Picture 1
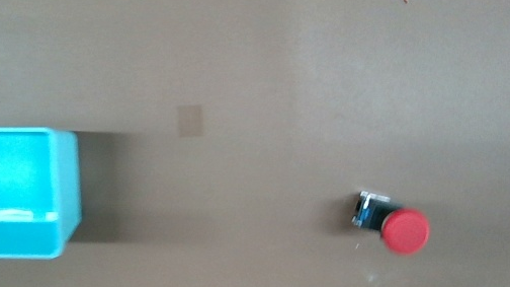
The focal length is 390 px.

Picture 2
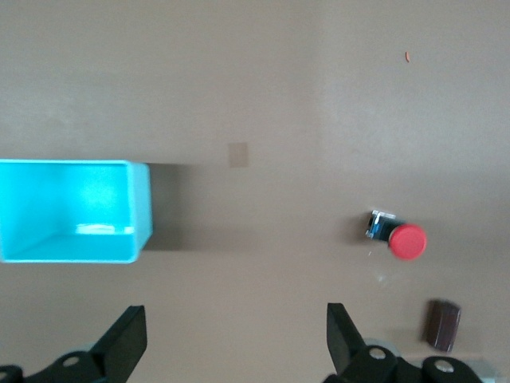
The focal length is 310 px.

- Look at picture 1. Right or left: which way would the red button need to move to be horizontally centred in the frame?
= left
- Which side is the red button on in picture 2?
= right
